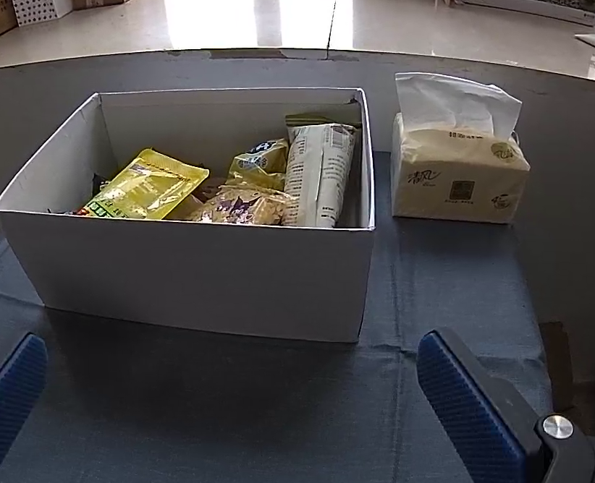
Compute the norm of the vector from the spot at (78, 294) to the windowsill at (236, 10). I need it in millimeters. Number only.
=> 501
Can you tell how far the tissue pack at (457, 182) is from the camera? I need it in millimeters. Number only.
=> 412
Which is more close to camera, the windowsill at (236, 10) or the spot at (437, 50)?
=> spot at (437, 50)
